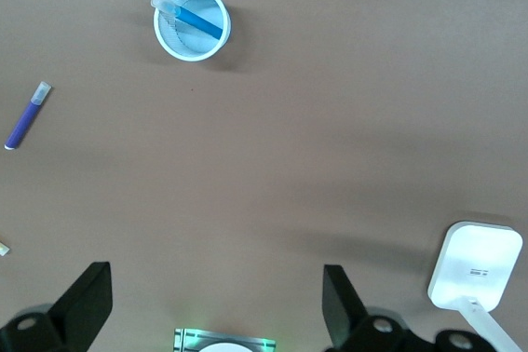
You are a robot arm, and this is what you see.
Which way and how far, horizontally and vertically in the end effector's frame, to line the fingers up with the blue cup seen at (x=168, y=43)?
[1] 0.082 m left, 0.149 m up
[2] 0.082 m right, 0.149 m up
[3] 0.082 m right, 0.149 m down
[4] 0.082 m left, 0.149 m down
1
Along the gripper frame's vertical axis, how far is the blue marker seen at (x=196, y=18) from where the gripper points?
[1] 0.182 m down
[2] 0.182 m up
2
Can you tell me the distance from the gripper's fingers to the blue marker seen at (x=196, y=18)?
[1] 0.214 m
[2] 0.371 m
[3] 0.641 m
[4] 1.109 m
2
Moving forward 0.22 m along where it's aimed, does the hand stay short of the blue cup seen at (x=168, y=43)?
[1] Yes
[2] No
1
